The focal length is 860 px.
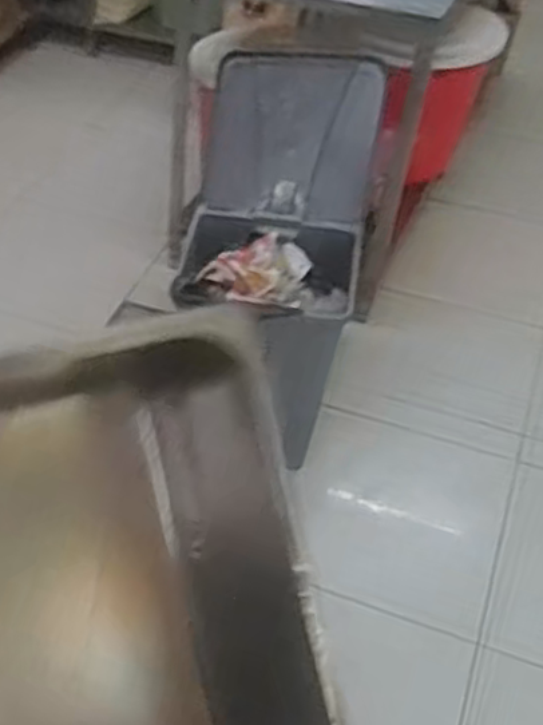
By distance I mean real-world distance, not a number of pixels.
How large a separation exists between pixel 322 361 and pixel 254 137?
61.0cm

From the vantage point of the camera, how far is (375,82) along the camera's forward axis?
225.4cm

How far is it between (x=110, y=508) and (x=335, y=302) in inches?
53.71

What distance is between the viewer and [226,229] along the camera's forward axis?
7.171 feet

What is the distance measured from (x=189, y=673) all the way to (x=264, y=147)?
1.685 meters

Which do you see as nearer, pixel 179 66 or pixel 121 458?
pixel 121 458

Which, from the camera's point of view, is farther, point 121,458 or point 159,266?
point 159,266

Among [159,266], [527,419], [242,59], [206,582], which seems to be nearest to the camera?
[206,582]

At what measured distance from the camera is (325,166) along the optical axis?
7.390 ft

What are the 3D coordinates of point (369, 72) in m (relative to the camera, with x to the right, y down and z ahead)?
(0.214, -0.670, 2.265)

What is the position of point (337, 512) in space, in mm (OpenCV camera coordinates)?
(167, 398, 2255)

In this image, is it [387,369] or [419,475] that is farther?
[387,369]

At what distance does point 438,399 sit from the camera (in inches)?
100.40

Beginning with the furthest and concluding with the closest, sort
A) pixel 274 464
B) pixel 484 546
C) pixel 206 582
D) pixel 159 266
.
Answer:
1. pixel 159 266
2. pixel 484 546
3. pixel 206 582
4. pixel 274 464

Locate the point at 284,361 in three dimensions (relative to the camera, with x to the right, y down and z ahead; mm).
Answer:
(21, 8, 1985)

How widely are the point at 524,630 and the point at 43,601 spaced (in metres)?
1.540

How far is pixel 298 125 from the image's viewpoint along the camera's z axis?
2257 mm

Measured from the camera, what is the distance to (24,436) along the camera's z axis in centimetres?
65.3

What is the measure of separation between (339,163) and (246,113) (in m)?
0.257

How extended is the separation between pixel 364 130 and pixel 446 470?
87.8 cm

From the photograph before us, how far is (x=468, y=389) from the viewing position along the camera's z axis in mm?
2567

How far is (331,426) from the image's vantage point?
2503 millimetres

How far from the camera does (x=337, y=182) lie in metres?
2.248
